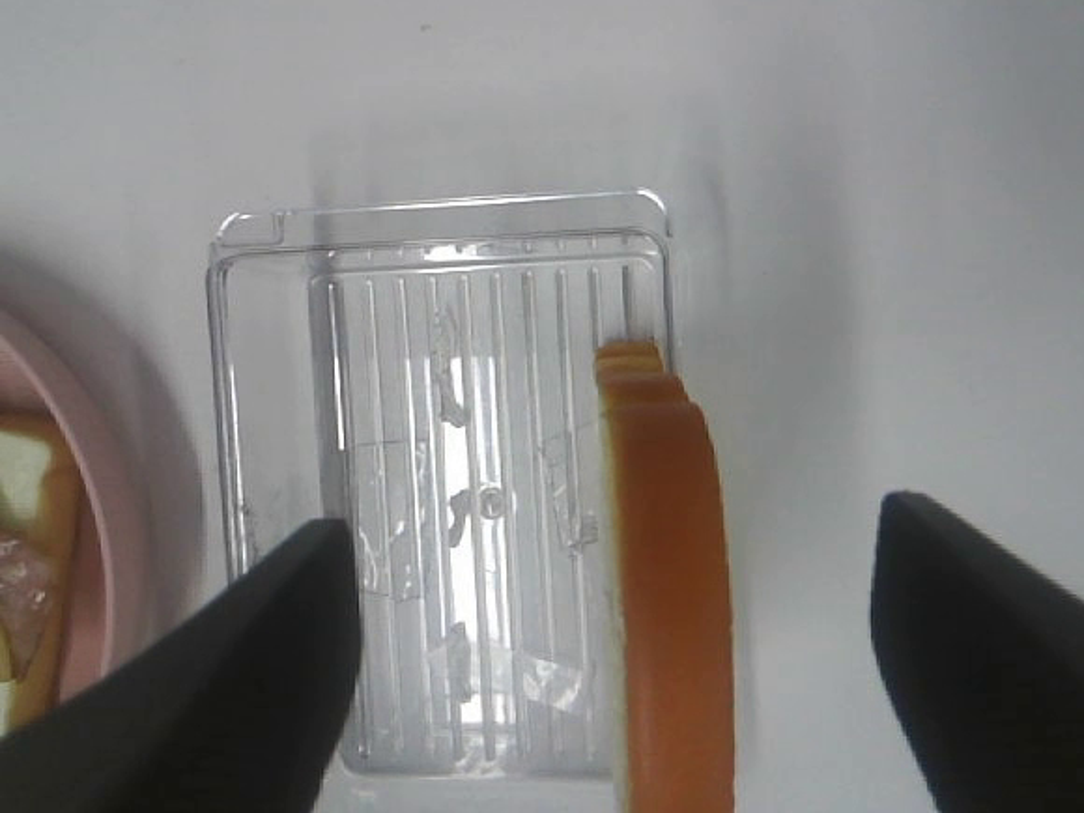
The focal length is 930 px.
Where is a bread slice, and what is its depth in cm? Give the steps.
Position in the image: (670, 546)
Endpoints: (617, 581), (727, 575)
Span in pixels = sqrt((727 - 617)**2 + (581 - 575)**2) = 110 px
Actual span ~ 2.0 cm
Depth = focal length * actual span / span in pixels = 930 * 2.0 / 110 = 16.9 cm
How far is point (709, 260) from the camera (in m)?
0.30
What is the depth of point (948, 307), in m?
0.29
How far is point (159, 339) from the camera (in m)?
0.33
